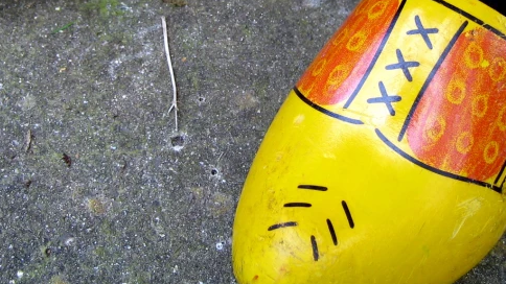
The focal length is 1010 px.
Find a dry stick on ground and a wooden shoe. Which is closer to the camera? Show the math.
Dry stick on ground: pixel (171, 73), depth ≈ 59.2 cm
Wooden shoe: pixel (398, 154), depth ≈ 48.5 cm
Comparison: 48.5 < 59.2
Closer: wooden shoe
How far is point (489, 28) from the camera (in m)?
0.499
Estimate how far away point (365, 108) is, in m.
0.494
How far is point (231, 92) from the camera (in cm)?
58.9
